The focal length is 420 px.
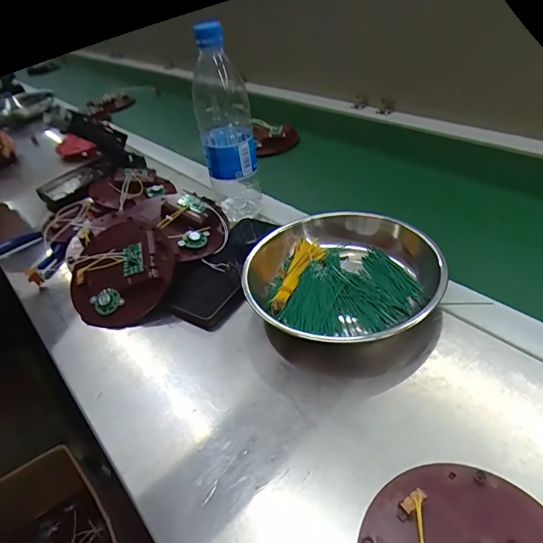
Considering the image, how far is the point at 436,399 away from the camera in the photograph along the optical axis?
323 millimetres

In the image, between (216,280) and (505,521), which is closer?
(505,521)

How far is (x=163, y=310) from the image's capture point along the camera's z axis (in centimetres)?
43.5

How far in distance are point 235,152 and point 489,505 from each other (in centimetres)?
41.0

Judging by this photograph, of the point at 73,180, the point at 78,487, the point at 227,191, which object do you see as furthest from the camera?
the point at 78,487

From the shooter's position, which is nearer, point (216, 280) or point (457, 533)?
point (457, 533)

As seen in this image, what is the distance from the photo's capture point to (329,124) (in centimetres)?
71.3

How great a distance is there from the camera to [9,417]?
1205mm

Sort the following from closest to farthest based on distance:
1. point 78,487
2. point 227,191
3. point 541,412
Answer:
1. point 541,412
2. point 227,191
3. point 78,487

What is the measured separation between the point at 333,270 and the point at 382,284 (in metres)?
0.051

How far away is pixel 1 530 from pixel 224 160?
2.650 ft

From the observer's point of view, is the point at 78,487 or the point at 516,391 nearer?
the point at 516,391

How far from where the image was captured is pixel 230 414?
0.341 metres

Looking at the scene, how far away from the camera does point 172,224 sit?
0.497 meters

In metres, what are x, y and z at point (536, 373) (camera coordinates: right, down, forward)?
(0.206, 0.080, 0.326)

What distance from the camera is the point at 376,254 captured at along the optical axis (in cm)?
45.9

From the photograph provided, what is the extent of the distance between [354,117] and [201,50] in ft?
1.228

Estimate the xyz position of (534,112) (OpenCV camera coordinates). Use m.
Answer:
(0.600, -0.362, 0.957)

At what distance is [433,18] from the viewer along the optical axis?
0.800 meters

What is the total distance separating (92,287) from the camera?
450 millimetres

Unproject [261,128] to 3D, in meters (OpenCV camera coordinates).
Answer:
(-0.018, -0.263, 0.774)

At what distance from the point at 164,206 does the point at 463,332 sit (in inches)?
13.91

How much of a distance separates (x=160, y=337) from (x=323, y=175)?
0.527 m
